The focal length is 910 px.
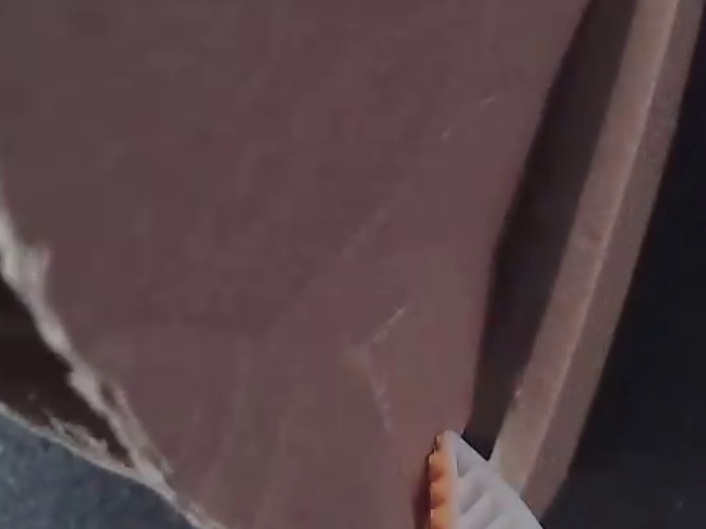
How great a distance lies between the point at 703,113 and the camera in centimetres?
19.1

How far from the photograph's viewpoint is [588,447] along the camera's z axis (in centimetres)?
20.0

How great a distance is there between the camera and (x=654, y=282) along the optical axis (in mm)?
195

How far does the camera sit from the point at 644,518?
194 millimetres

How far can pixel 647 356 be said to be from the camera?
0.20 meters

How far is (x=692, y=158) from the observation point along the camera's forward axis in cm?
19.2

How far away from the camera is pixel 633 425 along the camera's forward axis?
0.20m

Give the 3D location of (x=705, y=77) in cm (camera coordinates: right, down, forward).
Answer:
(8.0, -4.4, 19.1)

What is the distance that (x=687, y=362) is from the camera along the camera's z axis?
0.19 meters

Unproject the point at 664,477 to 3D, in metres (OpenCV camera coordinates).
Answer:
(0.071, 0.049, 0.193)

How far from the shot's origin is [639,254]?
0.20m
